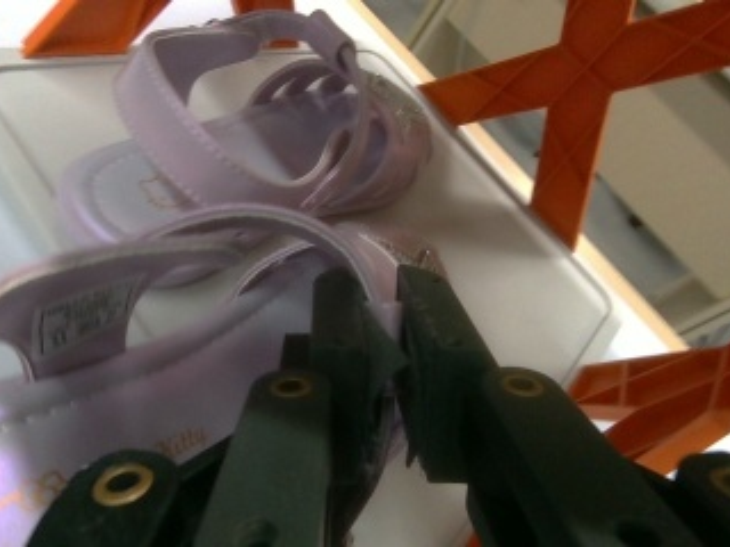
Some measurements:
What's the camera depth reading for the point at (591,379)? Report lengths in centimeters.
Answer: Roughly 22.1 cm
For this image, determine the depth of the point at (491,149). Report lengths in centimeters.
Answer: Roughly 34.5 cm
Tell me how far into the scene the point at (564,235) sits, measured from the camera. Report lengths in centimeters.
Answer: Roughly 30.6 cm
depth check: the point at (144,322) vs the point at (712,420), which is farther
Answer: The point at (144,322)
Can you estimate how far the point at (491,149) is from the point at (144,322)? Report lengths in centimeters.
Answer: Roughly 27.1 cm
